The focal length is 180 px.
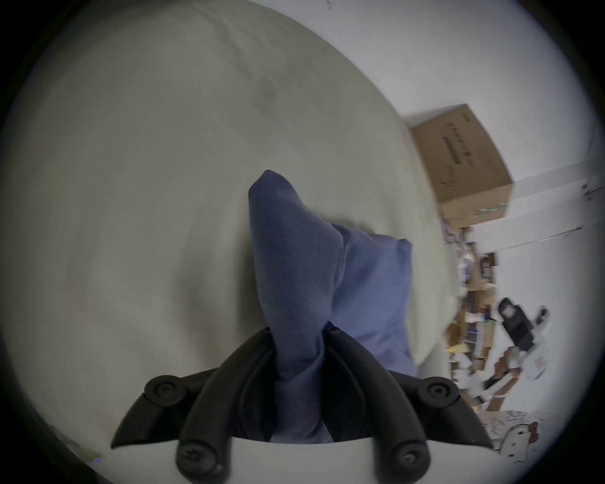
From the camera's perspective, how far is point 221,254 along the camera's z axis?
112mm

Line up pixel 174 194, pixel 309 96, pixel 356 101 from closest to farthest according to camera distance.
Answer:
1. pixel 174 194
2. pixel 309 96
3. pixel 356 101

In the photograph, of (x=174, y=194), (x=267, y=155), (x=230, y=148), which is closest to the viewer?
(x=174, y=194)

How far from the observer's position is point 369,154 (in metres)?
0.288

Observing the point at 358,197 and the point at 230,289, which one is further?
the point at 358,197

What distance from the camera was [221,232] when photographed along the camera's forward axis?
11.4 cm

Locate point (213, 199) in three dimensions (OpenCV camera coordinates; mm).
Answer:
(-63, -30, 113)

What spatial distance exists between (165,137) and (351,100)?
40.1cm

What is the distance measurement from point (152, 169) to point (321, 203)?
6.04 inches

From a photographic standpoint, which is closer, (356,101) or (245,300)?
(245,300)

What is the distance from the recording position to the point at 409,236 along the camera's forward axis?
33.0cm

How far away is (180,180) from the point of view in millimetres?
100

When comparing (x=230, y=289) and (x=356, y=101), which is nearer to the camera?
(x=230, y=289)

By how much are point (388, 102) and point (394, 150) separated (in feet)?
2.196

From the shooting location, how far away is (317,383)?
0.075 metres

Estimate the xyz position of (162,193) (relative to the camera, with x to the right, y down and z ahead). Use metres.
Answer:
(-0.092, -0.032, 0.091)

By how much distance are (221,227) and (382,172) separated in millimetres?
312

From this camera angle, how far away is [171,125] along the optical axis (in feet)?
0.313

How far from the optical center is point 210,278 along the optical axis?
104mm

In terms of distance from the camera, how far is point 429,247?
1.442 ft

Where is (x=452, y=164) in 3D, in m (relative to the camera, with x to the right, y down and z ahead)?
(0.841, -0.442, 0.706)

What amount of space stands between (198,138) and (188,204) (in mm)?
58

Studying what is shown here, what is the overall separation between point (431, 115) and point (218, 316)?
4.602 feet
